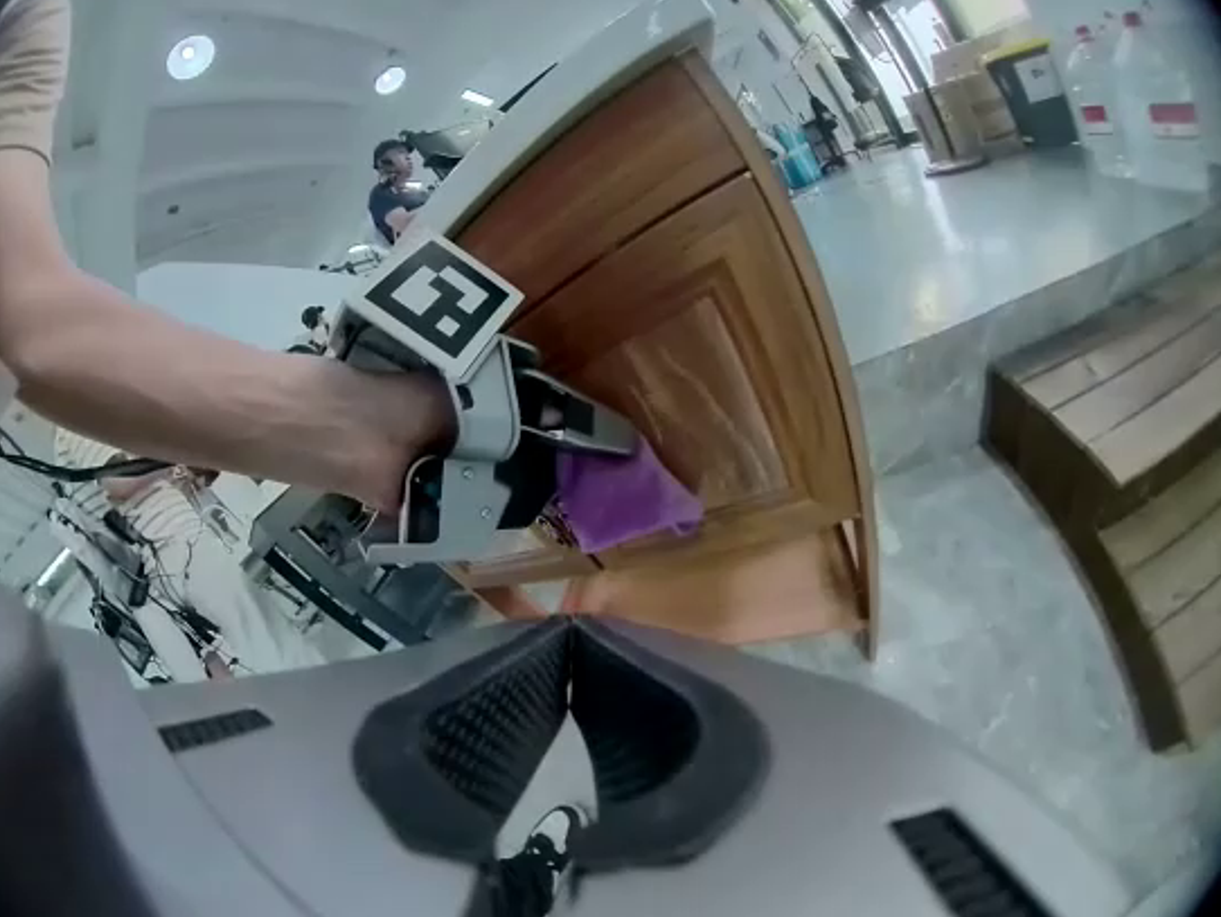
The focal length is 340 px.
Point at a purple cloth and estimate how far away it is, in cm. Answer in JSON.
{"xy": [616, 503], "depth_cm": 22.9}
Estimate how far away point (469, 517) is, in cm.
16.0
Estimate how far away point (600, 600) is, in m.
0.730
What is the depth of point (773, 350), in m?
0.199
